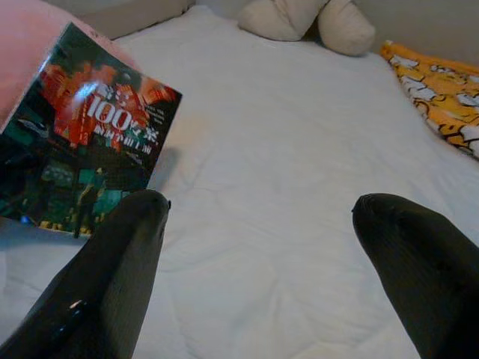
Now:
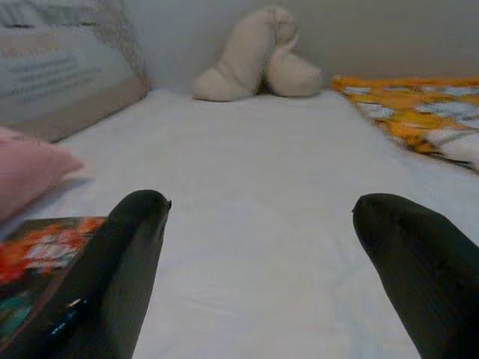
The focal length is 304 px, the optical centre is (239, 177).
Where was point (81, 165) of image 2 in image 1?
hidden
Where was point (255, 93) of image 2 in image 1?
[303, 38]
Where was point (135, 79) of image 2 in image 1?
out of view
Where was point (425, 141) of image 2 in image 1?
[458, 134]
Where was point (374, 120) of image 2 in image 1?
[414, 100]
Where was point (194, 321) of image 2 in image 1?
[246, 241]
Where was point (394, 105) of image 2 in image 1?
[436, 88]
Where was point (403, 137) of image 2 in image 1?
[439, 125]
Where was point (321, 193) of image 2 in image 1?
[356, 159]
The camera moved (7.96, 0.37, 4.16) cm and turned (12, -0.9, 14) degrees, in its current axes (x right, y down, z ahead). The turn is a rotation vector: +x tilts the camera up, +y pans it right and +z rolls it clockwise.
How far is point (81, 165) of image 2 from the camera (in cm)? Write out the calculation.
Match in image 1: hidden, so can't triangulate
Estimated depth ≈ 52.7 cm
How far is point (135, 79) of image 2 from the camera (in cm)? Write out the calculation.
Match in image 1: out of view, so can't triangulate
Estimated depth ≈ 110.2 cm
